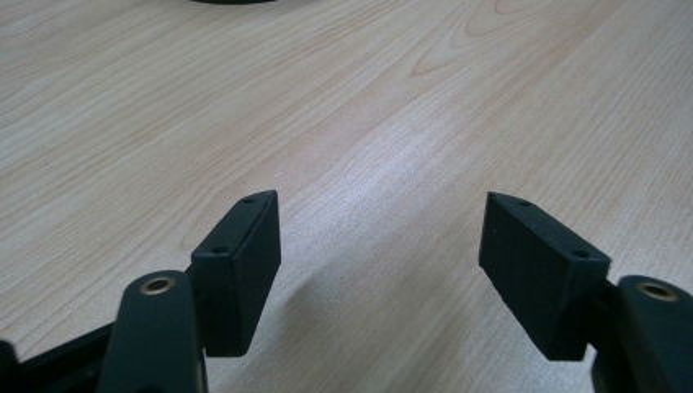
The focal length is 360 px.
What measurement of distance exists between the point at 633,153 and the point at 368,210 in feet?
0.37

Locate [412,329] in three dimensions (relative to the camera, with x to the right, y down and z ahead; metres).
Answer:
(0.020, 0.041, 0.109)

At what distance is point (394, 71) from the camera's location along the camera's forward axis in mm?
175

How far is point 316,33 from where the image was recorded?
0.631ft

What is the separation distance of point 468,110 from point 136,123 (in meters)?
0.15

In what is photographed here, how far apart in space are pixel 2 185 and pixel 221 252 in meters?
0.13

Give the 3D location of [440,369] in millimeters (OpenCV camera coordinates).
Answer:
(27, 50, 103)

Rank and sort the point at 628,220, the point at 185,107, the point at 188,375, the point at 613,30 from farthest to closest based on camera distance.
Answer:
the point at 613,30, the point at 185,107, the point at 628,220, the point at 188,375

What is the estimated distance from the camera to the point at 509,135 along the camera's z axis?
152mm

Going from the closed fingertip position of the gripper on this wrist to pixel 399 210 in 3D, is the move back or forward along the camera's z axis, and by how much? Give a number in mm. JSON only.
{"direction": "forward", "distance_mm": 19}

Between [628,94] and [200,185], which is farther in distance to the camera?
[628,94]

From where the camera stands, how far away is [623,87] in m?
0.17

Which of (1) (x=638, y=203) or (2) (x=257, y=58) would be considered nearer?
(1) (x=638, y=203)

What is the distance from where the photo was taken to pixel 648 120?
156 mm

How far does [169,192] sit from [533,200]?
140 mm

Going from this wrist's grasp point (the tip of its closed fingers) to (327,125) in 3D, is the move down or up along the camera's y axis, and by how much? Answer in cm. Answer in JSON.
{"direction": "up", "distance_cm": 3.9}

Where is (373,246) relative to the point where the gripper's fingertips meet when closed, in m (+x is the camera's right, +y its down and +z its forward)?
(0.000, 0.010, 0.011)

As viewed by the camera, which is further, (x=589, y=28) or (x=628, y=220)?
(x=589, y=28)

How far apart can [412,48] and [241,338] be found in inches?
6.49

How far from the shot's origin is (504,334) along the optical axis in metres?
0.11

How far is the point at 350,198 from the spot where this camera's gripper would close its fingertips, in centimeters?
2.4

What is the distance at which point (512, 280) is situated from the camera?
3.29 inches

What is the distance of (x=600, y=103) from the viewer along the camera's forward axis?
16.2 centimetres

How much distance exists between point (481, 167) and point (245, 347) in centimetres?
11.1

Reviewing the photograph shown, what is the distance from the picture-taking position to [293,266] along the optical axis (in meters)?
0.12

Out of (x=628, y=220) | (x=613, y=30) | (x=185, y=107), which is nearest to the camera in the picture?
(x=628, y=220)

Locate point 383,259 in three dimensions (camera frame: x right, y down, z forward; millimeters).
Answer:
(12, 21, 122)
